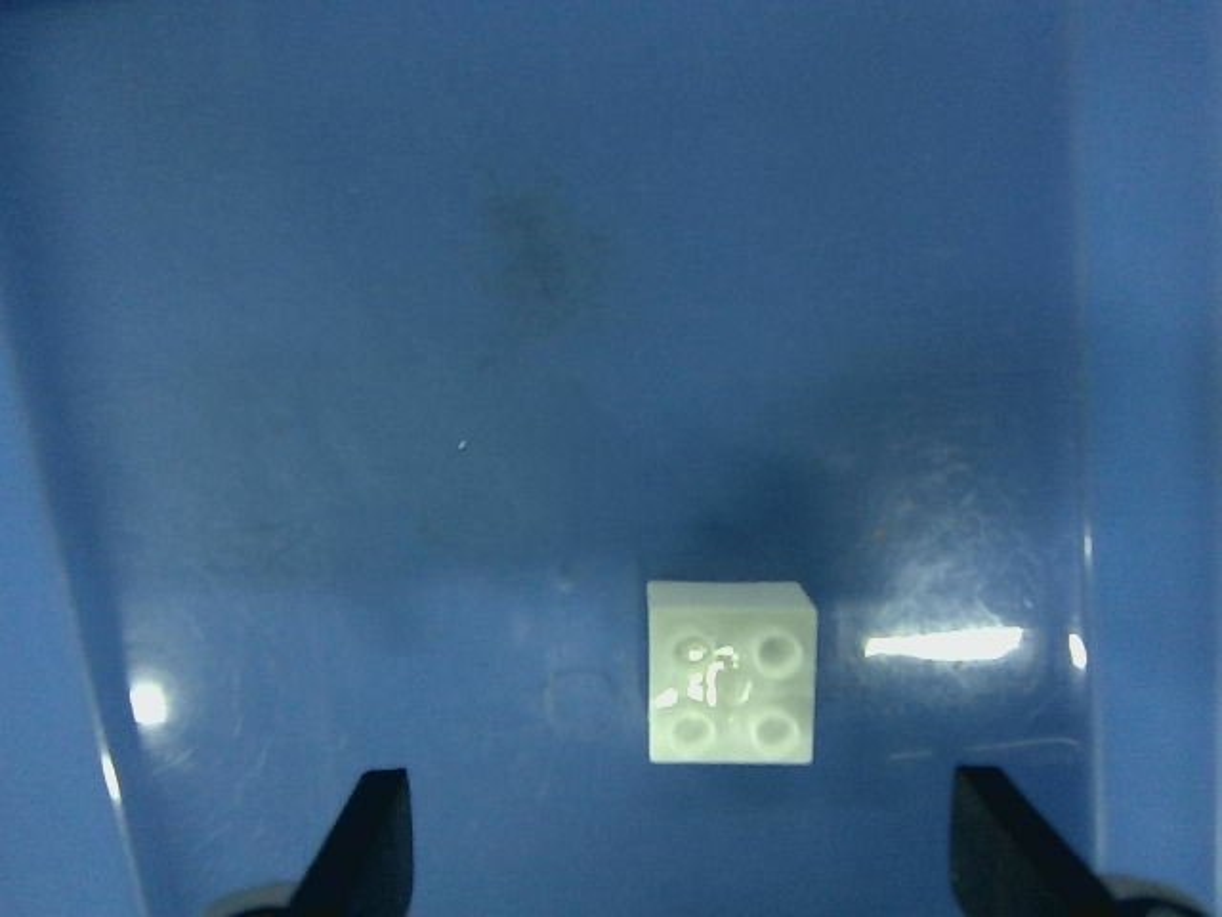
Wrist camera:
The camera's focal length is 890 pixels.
- In this picture, how far from the camera is the white block located at <732, 644>?
(A) 16.9 centimetres
(B) 27.0 centimetres
- A
- Tell me the width of the white block located at <732, 644> in the real world.
(A) 0.7 centimetres
(B) 6.8 centimetres
(C) 1.5 centimetres
(D) 3.2 centimetres
- D
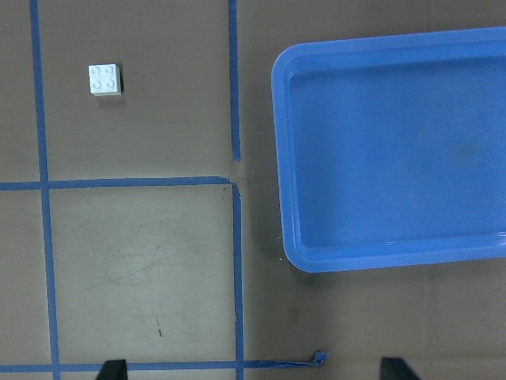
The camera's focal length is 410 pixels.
- In this picture, how far from the camera is the white block located at <106, 75>?
(A) 49.2 centimetres
(B) 33.5 centimetres
- A
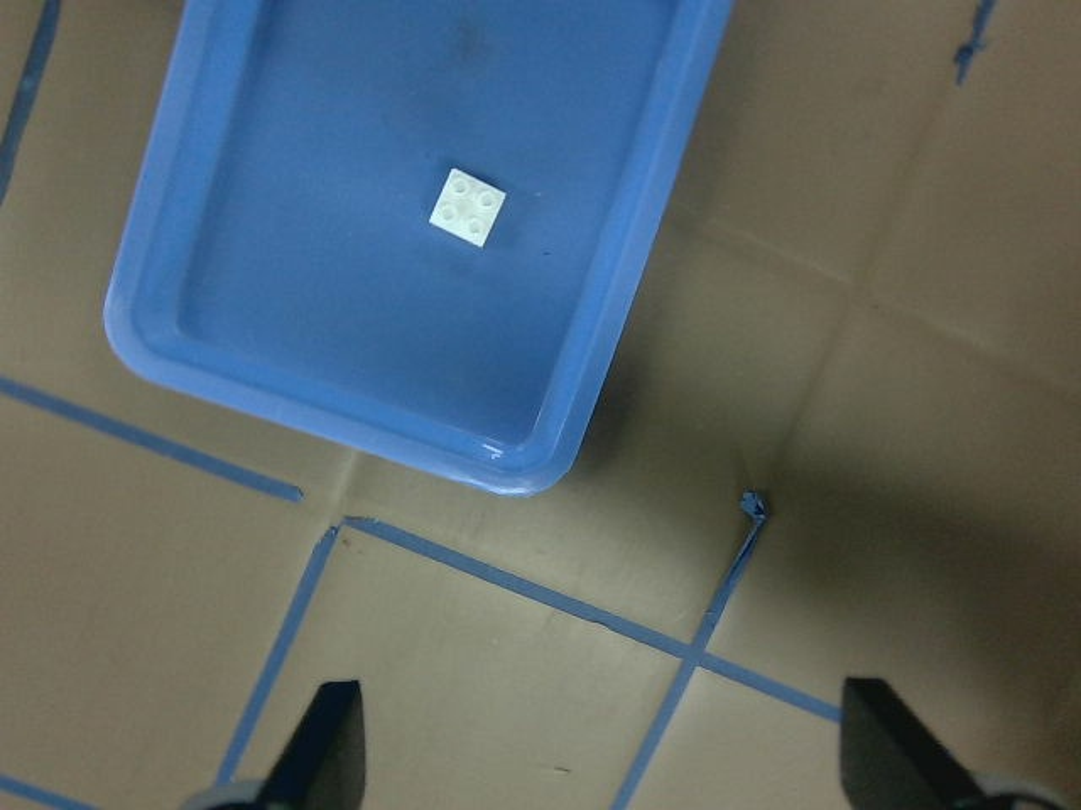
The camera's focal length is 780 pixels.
- In this picture, how far from the camera is the white block located at <467, 206>?
(A) 21.0 centimetres
(B) 42.8 centimetres
- B
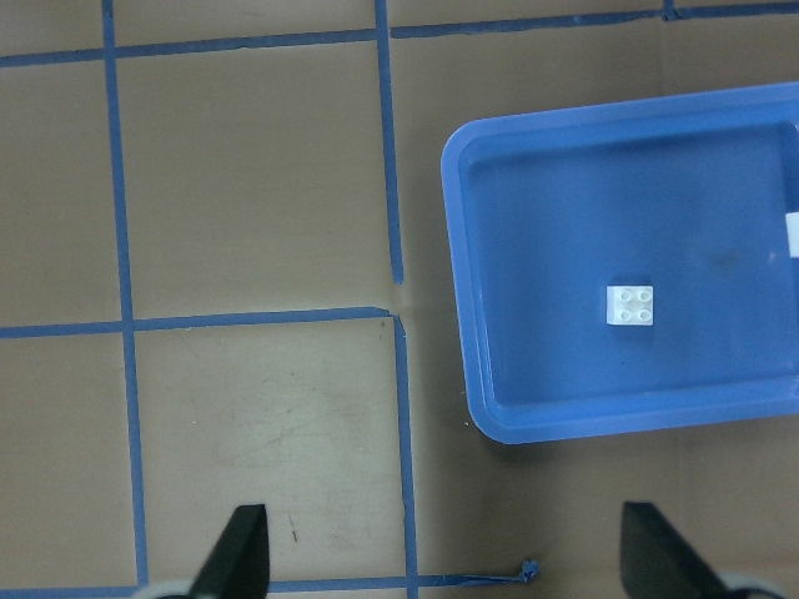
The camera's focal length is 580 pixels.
- In this picture, how far from the camera is the white block located at <631, 302>?
(A) 102.2 centimetres
(B) 48.2 centimetres
(C) 10.7 centimetres
(D) 22.7 centimetres
- B
